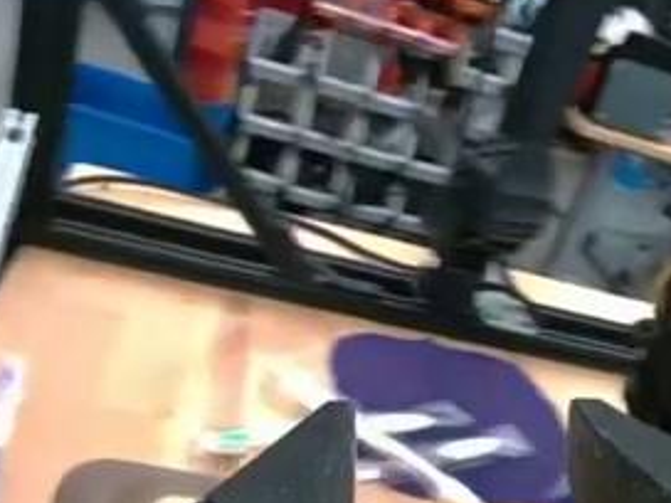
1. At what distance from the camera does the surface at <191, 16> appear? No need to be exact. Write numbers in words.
two hundred sixty centimetres
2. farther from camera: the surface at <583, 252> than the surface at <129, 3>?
yes
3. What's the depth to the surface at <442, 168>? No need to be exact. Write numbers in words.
two hundred thirty-three centimetres
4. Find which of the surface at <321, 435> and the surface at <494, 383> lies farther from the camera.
the surface at <494, 383>
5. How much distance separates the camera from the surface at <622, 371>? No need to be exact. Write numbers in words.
seventy-four centimetres
